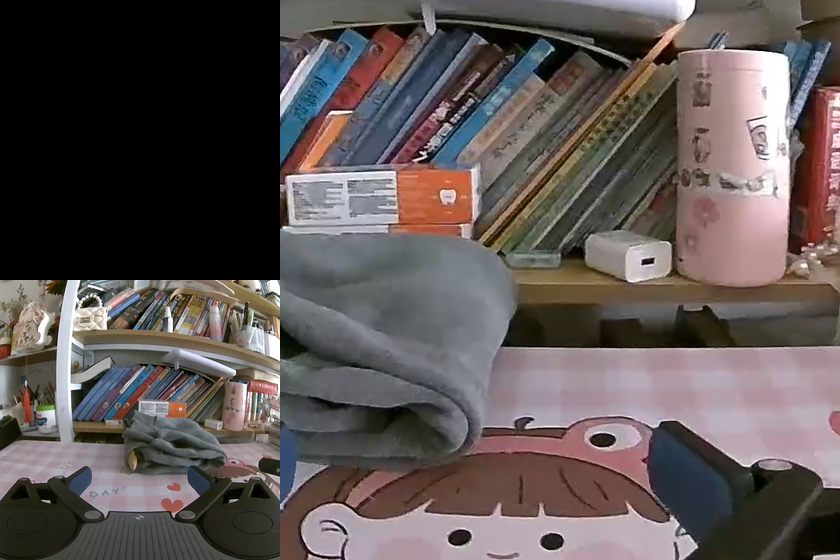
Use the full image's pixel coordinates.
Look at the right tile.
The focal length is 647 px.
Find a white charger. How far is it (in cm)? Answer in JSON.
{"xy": [628, 255], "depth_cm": 42.8}
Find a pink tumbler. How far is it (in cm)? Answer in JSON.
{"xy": [732, 169], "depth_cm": 39.2}
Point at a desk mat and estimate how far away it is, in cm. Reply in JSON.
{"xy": [792, 393], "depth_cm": 33.9}
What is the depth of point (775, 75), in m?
0.379
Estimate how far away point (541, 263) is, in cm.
48.3
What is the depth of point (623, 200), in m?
0.485
